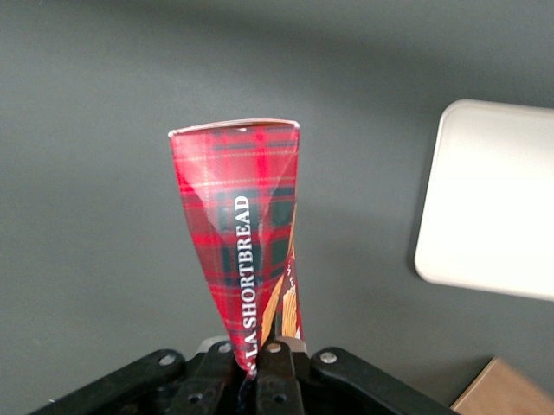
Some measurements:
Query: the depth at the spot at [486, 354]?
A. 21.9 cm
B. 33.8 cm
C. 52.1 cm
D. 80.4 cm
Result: C.
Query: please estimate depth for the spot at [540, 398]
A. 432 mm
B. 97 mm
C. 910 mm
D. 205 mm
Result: A.
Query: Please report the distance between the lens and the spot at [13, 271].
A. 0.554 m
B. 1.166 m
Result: A.
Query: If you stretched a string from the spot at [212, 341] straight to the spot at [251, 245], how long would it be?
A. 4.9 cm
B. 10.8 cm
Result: A.
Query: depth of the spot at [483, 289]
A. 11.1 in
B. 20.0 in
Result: B.
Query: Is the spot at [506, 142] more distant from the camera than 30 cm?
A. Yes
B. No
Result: A.
